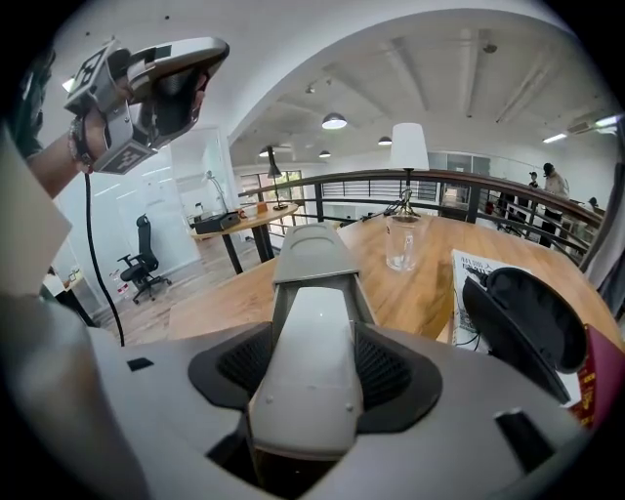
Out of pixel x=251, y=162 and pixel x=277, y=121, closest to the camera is pixel x=277, y=121.
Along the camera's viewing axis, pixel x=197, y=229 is 83 cm out.
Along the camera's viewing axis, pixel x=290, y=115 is 350 cm out.
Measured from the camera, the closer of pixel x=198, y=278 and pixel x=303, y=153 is pixel x=198, y=278.
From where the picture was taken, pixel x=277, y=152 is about 478 cm away.
